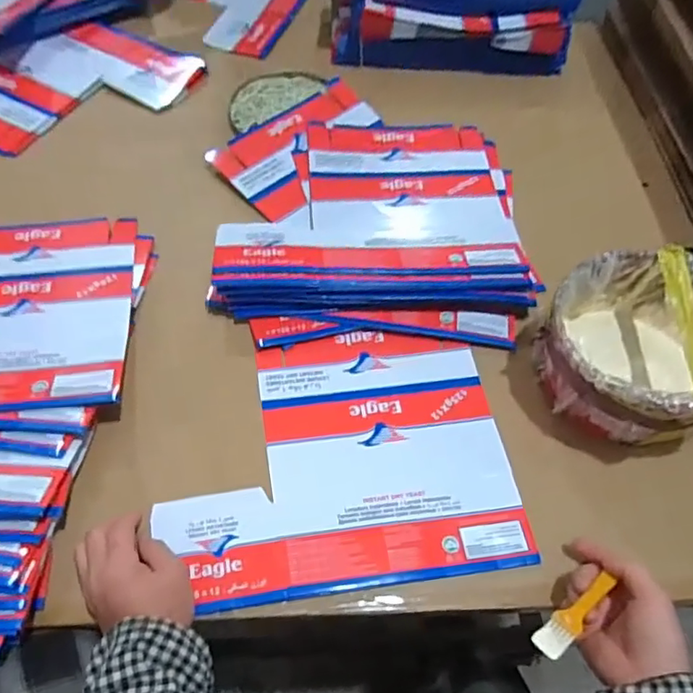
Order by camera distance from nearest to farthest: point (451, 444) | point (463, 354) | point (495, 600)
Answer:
point (495, 600)
point (451, 444)
point (463, 354)

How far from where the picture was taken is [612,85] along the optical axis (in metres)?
2.18

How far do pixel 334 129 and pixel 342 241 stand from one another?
0.22m

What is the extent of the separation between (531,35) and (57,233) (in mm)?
720

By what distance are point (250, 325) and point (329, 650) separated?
798 millimetres

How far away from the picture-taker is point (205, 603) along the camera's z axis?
44.3 centimetres

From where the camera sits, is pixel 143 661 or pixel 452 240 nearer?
pixel 143 661

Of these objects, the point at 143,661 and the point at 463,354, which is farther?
the point at 463,354

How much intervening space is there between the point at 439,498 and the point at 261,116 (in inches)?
23.14

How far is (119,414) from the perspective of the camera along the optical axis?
21.62 inches

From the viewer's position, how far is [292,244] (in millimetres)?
659

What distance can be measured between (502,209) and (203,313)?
0.40 m

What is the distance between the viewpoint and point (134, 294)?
639 millimetres

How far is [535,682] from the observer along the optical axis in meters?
1.10

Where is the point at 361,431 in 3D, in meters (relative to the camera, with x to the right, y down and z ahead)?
(0.013, 0.091, 0.565)

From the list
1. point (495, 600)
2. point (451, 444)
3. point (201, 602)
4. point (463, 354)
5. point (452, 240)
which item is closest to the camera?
point (201, 602)

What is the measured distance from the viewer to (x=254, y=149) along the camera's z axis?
0.78 m

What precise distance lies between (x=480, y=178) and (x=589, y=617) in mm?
557

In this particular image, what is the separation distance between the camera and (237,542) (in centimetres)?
47.7

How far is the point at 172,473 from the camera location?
1.718 feet

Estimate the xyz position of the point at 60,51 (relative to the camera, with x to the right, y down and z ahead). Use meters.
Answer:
(-0.434, -0.431, 0.892)

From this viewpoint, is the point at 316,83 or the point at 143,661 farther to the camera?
the point at 316,83

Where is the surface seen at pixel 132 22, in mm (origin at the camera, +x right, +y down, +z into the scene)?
(-340, -493, 946)
